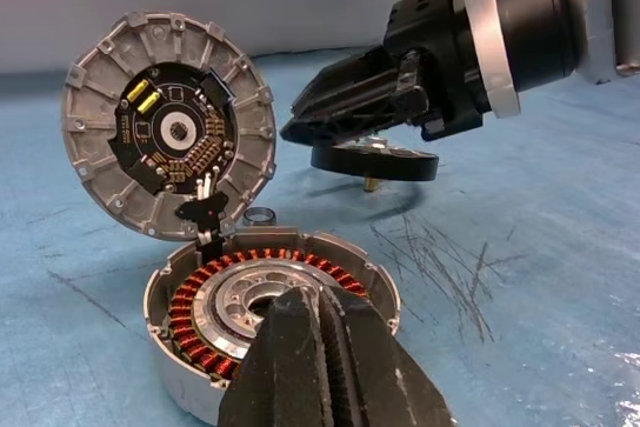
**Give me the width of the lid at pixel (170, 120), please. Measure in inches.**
3.6 inches

